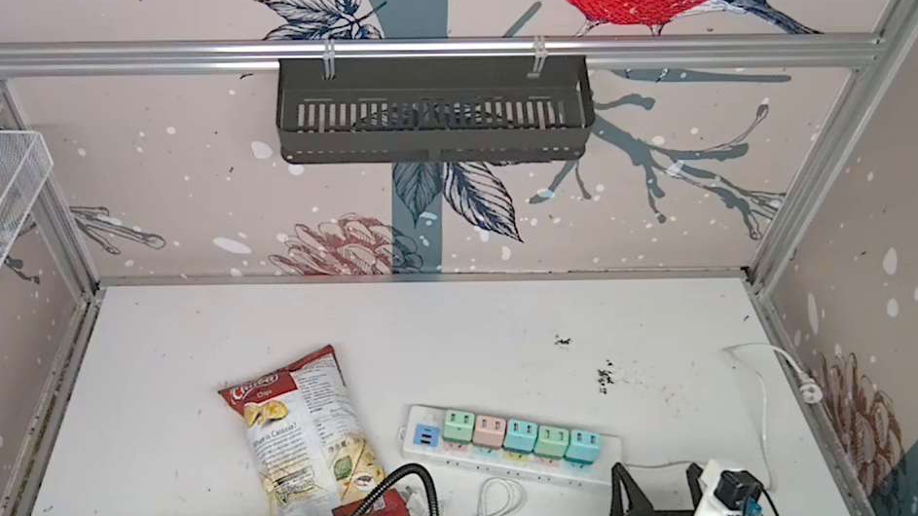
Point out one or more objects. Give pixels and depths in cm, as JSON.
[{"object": "black hanging wire basket", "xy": [332, 110], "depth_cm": 95.6}, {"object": "small white power strip", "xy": [478, 339], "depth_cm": 112.7}]
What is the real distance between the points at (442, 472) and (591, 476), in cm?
20.1
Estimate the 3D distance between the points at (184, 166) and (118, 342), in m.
0.31
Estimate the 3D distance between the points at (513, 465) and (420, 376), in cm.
20.9
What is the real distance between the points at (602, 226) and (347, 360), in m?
0.49
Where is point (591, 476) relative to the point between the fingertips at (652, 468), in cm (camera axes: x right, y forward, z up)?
-2.7, 14.9, -3.8
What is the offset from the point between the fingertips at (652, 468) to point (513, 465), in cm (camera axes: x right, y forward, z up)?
-12.9, 16.4, -2.6
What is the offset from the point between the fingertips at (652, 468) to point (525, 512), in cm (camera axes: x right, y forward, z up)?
-11.5, 15.3, -8.7
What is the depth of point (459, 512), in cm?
95.5
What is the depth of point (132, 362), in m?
1.12
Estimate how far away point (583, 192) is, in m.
1.16
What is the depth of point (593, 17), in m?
0.94
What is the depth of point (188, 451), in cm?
102.3
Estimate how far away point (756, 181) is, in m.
1.13
